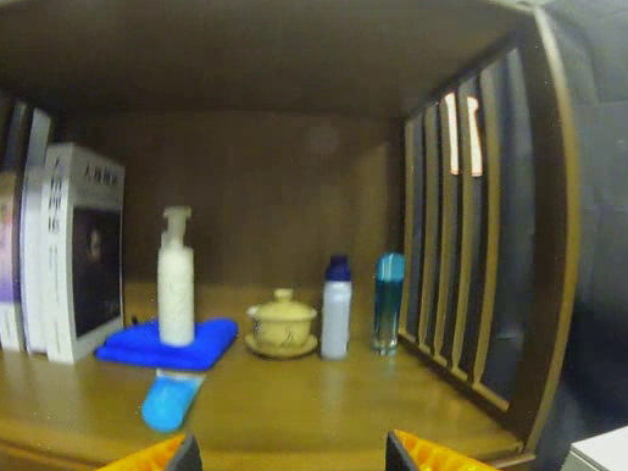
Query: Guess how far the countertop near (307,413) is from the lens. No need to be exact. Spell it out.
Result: Twenty-nine centimetres
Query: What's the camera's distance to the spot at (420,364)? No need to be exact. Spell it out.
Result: Forty-two centimetres
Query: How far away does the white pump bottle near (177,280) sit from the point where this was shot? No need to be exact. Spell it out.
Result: Forty-three centimetres
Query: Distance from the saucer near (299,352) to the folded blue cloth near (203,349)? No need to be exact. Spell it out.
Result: Eleven centimetres
